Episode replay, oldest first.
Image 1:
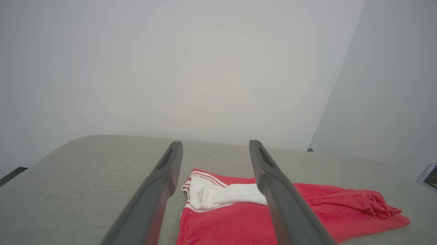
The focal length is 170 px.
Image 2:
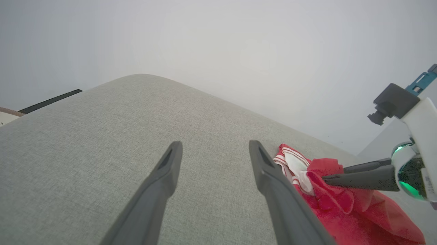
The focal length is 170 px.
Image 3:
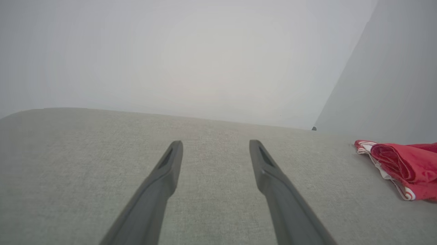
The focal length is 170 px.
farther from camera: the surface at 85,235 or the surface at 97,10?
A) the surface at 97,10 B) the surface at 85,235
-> A
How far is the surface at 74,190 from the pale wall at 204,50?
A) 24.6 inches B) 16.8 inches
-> B
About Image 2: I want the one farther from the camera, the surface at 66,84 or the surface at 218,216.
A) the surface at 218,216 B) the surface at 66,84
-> B
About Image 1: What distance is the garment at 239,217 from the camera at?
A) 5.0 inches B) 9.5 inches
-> B
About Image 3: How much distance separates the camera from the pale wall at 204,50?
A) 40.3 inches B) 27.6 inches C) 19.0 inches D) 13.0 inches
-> C
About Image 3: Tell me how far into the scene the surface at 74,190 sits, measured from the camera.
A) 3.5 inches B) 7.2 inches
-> B
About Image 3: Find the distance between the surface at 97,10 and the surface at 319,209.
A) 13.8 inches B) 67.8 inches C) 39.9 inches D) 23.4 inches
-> D
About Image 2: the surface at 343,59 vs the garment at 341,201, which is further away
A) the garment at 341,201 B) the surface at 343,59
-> B
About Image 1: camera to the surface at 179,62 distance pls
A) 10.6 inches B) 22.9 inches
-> B
